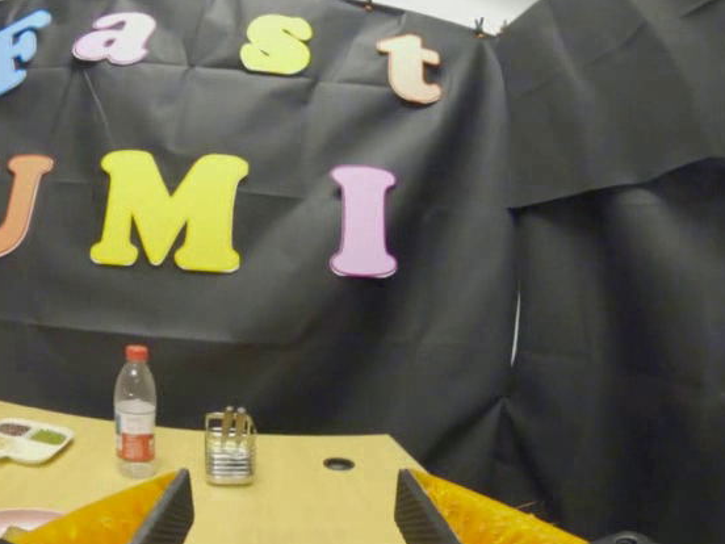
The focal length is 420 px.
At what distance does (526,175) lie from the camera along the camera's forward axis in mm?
1084

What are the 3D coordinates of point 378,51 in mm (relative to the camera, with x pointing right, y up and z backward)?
(69, 749, -1096)

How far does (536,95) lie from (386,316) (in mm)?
824

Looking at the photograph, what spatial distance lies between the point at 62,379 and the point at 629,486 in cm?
128.2

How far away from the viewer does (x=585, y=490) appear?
2.419 feet

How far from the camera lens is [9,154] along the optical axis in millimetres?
747

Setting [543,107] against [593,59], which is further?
[543,107]

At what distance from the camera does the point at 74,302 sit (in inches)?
31.37

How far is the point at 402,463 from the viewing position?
659mm

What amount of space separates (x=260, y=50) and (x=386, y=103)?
1.275 ft

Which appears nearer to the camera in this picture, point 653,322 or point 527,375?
point 653,322

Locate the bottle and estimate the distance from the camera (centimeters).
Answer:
[135,408], 49.7 centimeters

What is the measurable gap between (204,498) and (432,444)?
2.414 feet

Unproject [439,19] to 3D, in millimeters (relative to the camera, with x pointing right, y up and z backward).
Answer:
(290, 977, -1164)

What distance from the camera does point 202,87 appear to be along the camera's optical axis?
93.6 cm

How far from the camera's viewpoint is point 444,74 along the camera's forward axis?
1142 mm

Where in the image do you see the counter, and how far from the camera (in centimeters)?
(301, 517), 45.0 centimeters

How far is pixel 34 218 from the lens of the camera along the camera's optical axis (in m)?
0.772

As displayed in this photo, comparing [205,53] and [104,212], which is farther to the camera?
[205,53]
